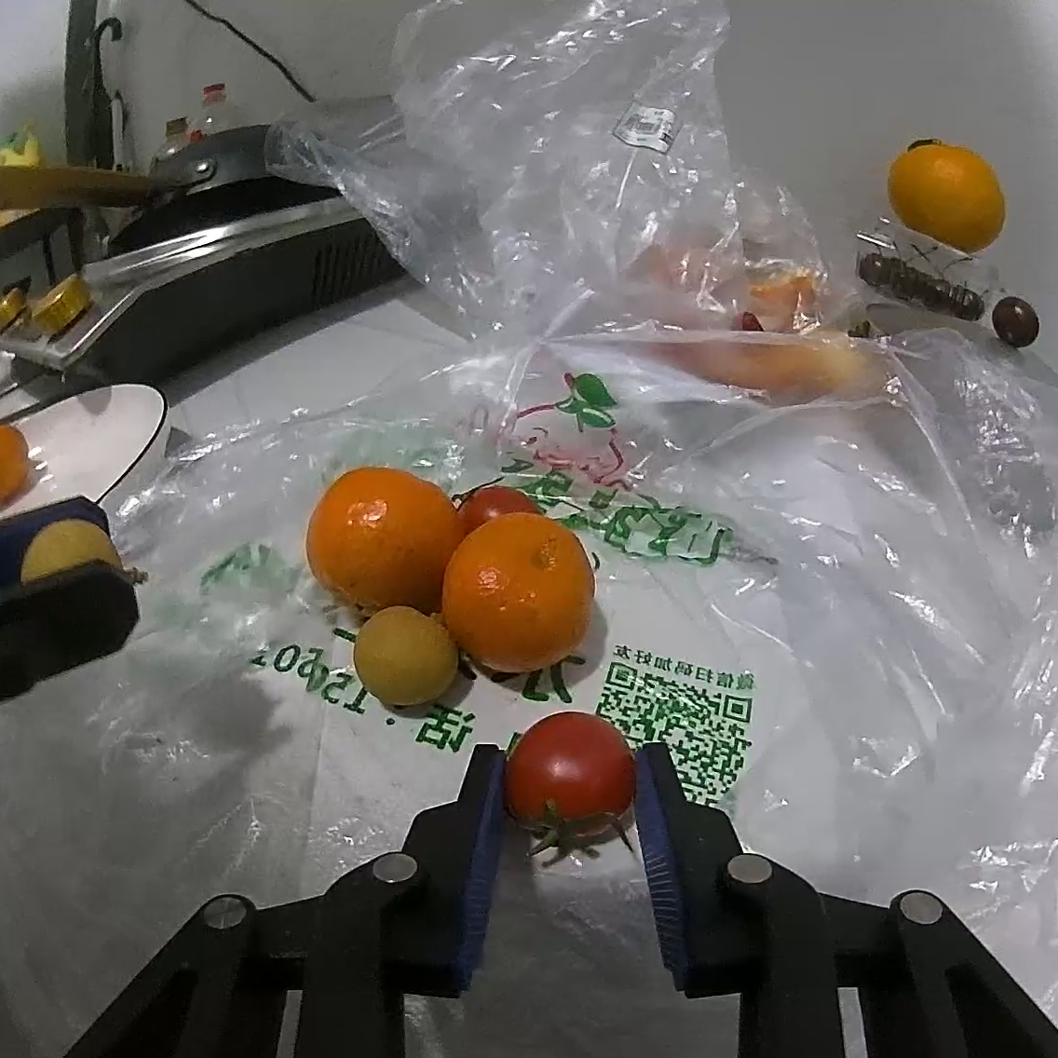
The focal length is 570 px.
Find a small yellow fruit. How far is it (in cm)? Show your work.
Position in the image: (402, 649)
Opposite edges: (372, 617), (436, 697)
Size in pixels = √((436 - 372)² + (697 - 617)²) = 102 px
Physical size ≈ 2.5 cm
Depth = focal length · physical size / size in pixels = 570 · 2.5 / 102 = 14.0 cm
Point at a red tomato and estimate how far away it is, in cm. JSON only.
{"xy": [574, 763], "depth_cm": 11.1}
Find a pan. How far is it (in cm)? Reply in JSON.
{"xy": [216, 183], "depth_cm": 31.8}
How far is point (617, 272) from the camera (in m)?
0.253
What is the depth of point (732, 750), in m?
0.144
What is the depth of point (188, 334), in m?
0.275
